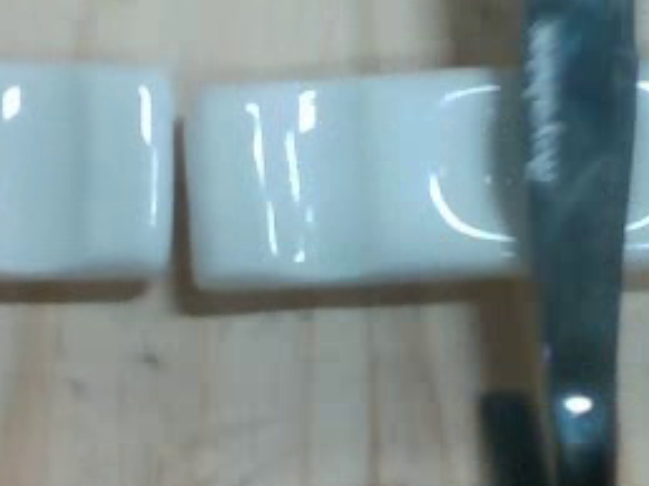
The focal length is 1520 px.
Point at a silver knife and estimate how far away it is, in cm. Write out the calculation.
Pixel: (579, 61)
Endpoints: (524, 91), (635, 91)
Size in the image = 635 - 524 = 111 px
Actual size ≈ 1.8 cm
Depth = focal length * actual size / size in the image = 1520 * 1.8 / 111 = 24.6 cm
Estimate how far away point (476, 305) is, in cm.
24.4
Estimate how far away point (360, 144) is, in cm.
23.5
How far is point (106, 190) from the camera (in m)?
0.229
